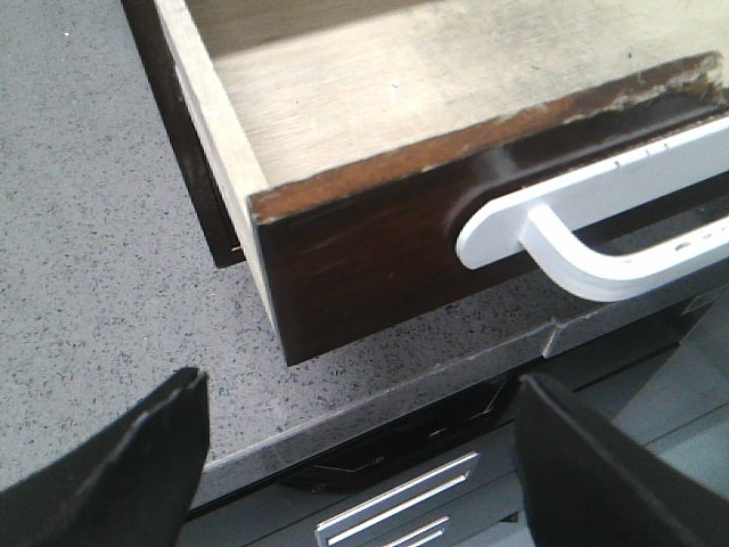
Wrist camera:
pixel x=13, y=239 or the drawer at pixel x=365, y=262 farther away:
pixel x=13, y=239
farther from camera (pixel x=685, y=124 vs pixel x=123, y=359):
pixel x=123, y=359
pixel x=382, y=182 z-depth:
13.5 centimetres
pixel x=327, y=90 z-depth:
28.0 centimetres
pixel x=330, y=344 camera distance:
18.5 centimetres
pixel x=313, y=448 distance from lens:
30.5 centimetres
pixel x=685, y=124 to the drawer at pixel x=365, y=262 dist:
10.4 centimetres
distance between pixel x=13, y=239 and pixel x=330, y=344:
28.0 centimetres
